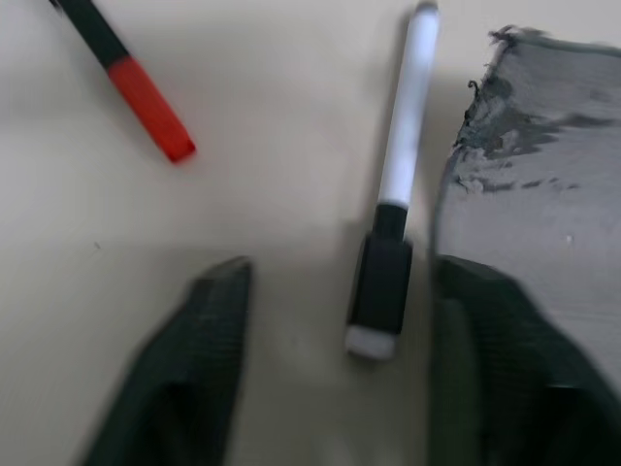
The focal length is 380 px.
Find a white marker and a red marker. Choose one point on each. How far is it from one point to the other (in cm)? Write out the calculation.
White marker: pixel (403, 146), depth: about 11.6 cm
Red marker: pixel (137, 87), depth: about 12.2 cm
Offset across the image: about 8.6 cm
Depth offset = 12.2 - 11.6 = 0.6 cm
Straight-line distance = sqrt(offset across the image^2 + depth offset^2) = sqrt(8.6^2 + 0.6^2) = 8.6 cm
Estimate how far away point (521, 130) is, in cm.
11.0
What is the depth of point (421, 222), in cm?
11.2
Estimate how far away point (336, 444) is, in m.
0.100
